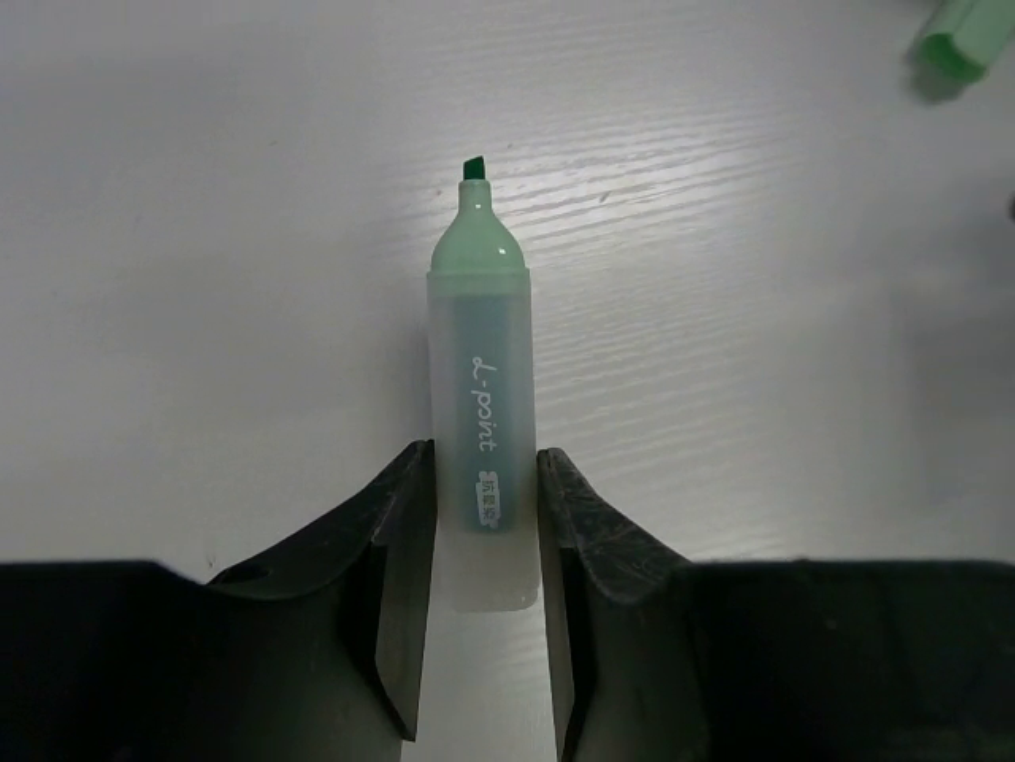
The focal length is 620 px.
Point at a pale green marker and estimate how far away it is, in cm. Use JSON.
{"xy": [478, 281], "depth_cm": 13.8}
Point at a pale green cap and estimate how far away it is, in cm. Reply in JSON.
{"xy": [968, 35], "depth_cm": 19.3}
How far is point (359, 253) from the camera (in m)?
0.180
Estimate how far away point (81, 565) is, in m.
0.035
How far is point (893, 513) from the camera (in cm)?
19.7
